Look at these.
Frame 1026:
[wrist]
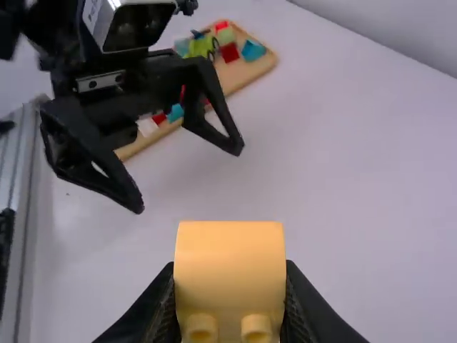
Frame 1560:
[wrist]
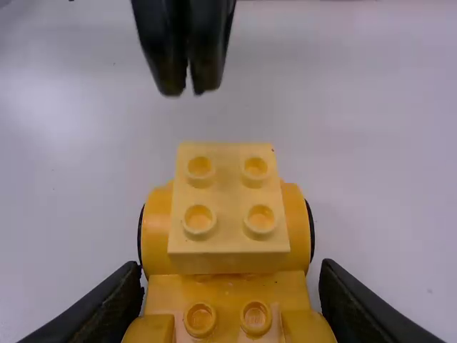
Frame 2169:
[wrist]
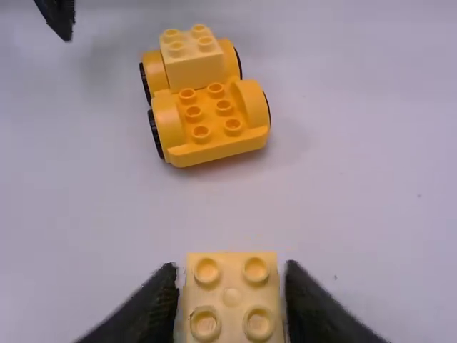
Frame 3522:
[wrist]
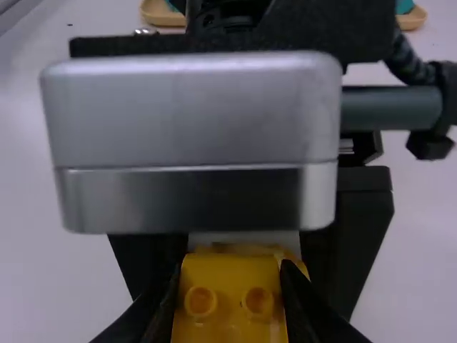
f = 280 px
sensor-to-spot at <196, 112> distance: 4.5 centimeters
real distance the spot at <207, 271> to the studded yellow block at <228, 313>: 1.5 centimeters
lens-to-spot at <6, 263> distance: 15.6 centimeters
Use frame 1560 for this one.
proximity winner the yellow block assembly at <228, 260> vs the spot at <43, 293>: the yellow block assembly at <228, 260>
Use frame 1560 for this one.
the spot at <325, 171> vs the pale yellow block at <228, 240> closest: the pale yellow block at <228, 240>
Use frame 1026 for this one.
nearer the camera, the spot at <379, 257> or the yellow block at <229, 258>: the yellow block at <229, 258>
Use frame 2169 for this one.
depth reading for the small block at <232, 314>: 8.9 centimeters
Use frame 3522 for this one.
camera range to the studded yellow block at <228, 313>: 8.6 centimeters
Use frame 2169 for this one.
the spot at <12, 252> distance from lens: 12.8 centimeters
